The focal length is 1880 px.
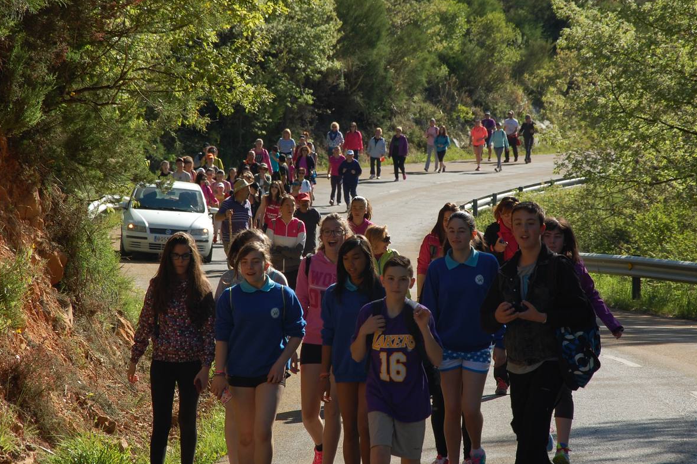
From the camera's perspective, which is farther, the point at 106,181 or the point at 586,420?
the point at 106,181

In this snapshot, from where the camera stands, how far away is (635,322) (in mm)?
29925

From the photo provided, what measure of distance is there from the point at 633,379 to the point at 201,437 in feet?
17.6

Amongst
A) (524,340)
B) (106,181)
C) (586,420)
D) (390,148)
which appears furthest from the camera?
(390,148)

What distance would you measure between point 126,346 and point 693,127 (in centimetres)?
2093

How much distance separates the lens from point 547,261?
39.3 feet

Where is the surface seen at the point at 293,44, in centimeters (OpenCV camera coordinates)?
(-225, -767, 7678)

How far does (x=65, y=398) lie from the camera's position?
57.5 ft

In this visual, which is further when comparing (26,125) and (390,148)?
(390,148)

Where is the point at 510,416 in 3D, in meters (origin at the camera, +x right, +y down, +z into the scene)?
(1.55, 1.76, 17.94)

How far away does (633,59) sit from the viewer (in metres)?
40.6

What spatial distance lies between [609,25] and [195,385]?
31414mm

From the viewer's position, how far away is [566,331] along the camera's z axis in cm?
1176

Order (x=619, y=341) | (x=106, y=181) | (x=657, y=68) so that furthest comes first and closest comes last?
(x=657, y=68) > (x=619, y=341) > (x=106, y=181)

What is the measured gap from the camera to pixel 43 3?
1778cm

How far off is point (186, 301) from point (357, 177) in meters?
40.4

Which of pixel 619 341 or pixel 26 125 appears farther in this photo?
pixel 619 341

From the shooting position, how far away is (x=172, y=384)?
46.1 ft

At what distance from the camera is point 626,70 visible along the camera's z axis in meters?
40.4

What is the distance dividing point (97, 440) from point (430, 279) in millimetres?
3220

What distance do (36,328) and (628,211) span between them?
108ft

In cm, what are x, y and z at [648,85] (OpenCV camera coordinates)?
(624, -304, 3901)

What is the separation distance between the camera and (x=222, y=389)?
13.1m
